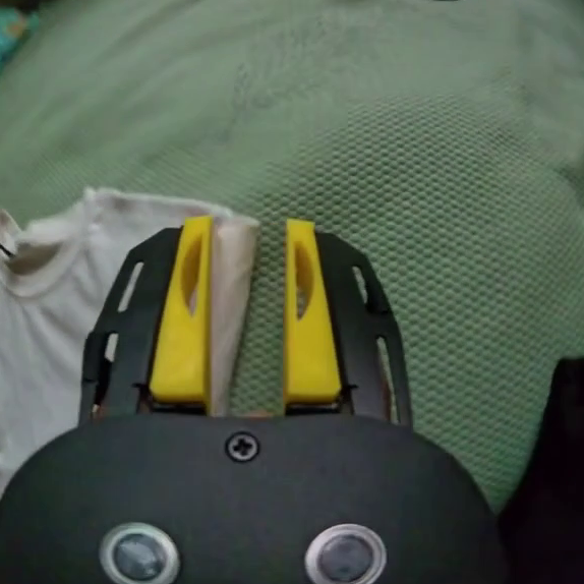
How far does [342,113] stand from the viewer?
21.6 cm

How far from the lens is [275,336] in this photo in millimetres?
196

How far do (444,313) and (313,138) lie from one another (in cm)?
16.8

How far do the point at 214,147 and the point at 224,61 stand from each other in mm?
136

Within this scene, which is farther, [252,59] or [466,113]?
[252,59]

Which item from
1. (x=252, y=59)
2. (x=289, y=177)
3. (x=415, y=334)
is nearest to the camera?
(x=415, y=334)

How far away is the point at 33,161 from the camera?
0.25 meters

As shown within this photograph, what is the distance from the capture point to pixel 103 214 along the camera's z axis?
21.4cm

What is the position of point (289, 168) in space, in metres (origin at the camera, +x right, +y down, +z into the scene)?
(-0.001, -0.097, 0.210)

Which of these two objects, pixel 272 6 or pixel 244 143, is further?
pixel 272 6

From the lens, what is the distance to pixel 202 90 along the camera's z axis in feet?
0.79

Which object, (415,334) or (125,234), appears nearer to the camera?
(415,334)

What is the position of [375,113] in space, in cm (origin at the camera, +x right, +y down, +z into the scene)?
(7.8, -15.1, 21.2)

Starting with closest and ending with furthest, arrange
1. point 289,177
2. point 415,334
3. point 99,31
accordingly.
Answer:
point 415,334 → point 289,177 → point 99,31

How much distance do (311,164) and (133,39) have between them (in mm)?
394

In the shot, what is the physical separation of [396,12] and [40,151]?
0.52 m

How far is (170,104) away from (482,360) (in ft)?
1.20

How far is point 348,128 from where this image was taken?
21.2 cm

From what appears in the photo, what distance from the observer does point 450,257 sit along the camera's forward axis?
18.8 cm

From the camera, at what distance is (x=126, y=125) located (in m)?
0.24

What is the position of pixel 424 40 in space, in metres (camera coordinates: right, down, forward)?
(0.168, -0.276, 0.227)

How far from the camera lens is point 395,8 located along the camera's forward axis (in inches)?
9.52

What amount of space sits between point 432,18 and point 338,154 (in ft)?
0.91
